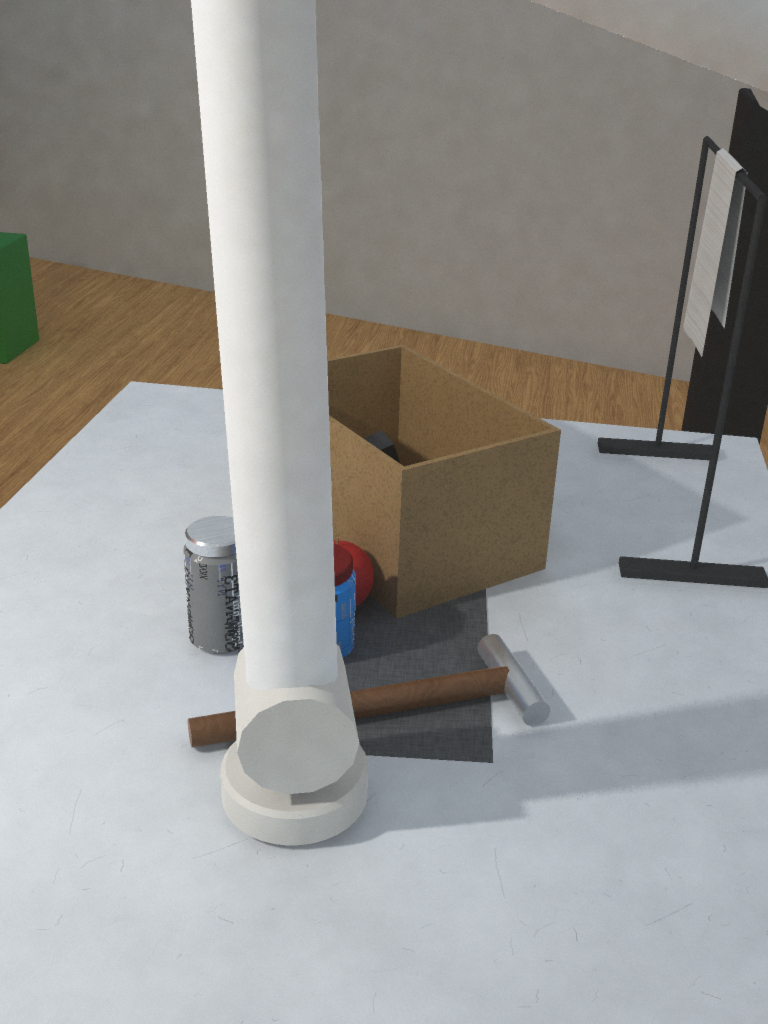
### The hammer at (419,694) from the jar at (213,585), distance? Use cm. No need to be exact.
22

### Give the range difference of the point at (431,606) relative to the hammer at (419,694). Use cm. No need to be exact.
17

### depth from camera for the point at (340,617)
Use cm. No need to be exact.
104

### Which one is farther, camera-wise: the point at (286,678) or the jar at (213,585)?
jar at (213,585)

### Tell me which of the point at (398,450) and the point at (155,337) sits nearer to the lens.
point at (398,450)

